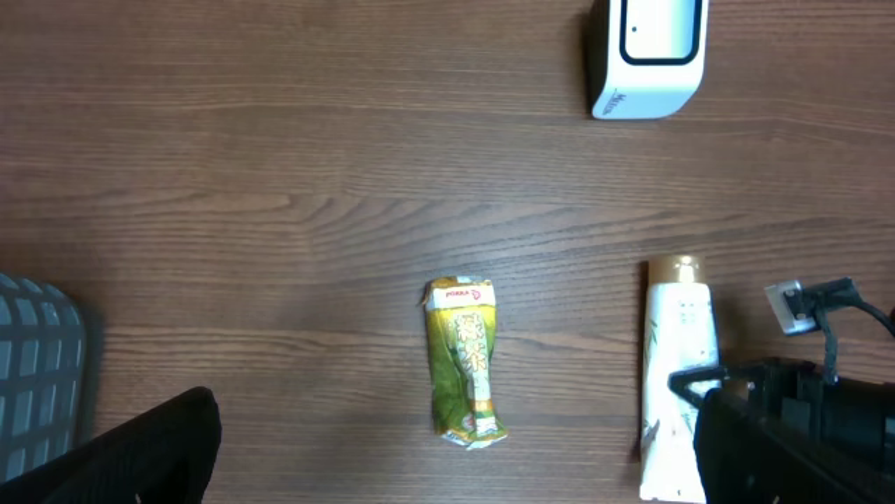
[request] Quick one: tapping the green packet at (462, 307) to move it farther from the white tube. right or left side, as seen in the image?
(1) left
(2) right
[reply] (2)
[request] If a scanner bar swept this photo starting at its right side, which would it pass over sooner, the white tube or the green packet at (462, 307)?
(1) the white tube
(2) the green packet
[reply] (1)
